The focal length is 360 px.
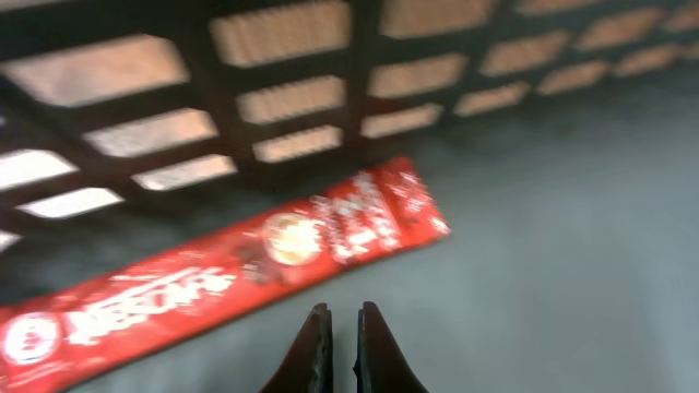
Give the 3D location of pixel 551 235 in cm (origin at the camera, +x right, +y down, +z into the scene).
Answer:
(8.0, 1.5, 14.1)

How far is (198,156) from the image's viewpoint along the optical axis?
11.3 cm

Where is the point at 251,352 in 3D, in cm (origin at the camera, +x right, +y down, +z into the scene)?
(-3.4, 5.3, 12.1)

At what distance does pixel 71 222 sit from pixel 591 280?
19.1 cm

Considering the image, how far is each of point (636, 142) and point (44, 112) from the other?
0.214 m

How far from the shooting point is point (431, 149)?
146mm

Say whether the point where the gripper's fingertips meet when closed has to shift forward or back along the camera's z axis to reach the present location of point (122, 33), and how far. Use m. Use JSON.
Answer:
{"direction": "back", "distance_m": 0.024}

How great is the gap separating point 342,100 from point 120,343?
10.6 centimetres

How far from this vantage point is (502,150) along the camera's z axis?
14.9 cm

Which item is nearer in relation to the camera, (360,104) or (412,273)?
(360,104)

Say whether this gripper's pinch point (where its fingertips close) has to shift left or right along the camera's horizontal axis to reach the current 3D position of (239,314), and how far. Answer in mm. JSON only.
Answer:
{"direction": "left", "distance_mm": 37}

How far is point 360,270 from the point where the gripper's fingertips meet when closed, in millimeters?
37

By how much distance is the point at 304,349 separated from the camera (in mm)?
68

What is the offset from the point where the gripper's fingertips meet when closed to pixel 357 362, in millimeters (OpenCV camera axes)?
(3, 23, 26)

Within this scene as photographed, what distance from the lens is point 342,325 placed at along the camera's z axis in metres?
0.125

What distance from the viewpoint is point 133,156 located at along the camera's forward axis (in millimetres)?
106

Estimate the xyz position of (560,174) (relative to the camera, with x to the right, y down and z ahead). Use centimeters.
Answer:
(8.9, -1.0, 14.9)

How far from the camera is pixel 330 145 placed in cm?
12.7

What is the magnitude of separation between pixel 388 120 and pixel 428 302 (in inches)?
2.66

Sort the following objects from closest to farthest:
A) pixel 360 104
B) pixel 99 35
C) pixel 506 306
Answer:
pixel 99 35 → pixel 360 104 → pixel 506 306

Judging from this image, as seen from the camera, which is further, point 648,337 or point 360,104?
point 648,337

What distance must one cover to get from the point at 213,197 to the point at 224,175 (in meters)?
0.012

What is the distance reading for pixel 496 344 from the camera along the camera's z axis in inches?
5.02

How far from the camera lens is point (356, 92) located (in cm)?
10.6

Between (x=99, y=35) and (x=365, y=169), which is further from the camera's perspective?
(x=365, y=169)

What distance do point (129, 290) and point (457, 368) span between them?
4.56 inches

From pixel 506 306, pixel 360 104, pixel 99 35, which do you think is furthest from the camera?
pixel 506 306
